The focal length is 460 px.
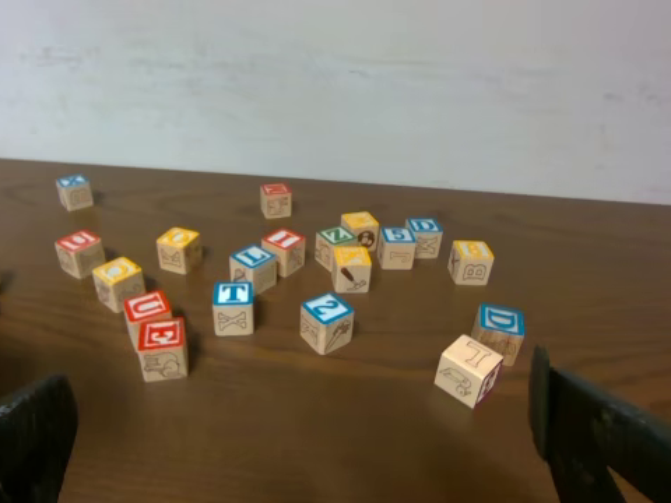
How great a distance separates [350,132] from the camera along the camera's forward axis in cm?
58.8

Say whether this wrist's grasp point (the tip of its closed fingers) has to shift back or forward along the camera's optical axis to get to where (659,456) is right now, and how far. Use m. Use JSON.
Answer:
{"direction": "back", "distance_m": 0.025}

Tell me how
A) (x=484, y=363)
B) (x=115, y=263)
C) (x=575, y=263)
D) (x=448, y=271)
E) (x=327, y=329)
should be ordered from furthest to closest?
(x=575, y=263) → (x=448, y=271) → (x=115, y=263) → (x=327, y=329) → (x=484, y=363)

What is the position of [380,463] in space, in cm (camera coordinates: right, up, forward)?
(2.6, -12.5, 26.9)

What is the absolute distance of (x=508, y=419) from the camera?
0.999 ft

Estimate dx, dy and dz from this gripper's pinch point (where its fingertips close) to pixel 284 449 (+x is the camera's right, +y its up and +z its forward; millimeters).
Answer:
(-23, -85, 177)

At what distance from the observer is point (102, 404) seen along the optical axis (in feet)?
0.938

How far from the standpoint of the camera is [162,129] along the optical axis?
1.948 ft

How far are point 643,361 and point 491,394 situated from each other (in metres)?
0.133

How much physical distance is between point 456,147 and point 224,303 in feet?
1.285

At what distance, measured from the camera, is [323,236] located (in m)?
0.429

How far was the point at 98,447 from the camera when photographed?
0.851 feet

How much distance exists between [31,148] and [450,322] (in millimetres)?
614

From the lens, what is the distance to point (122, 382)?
0.303 meters

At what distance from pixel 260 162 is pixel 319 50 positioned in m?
0.162

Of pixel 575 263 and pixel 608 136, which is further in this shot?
pixel 608 136

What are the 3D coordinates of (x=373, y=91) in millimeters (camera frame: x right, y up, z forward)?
(46, 197, 561)

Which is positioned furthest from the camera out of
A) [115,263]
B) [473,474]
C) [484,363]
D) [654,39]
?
[654,39]

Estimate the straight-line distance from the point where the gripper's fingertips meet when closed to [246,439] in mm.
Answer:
202

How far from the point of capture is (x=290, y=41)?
535 millimetres

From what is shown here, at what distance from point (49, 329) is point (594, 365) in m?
0.419

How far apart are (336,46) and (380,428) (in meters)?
0.433

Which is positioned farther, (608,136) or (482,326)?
(608,136)

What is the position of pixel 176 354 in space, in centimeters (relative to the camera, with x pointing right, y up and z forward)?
(-10.7, -6.9, 29.7)

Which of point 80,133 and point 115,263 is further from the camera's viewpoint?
point 80,133

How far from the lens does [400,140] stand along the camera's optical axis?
1.941 feet

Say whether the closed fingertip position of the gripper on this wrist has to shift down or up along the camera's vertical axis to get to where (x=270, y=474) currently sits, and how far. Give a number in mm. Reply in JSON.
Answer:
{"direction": "down", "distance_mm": 93}
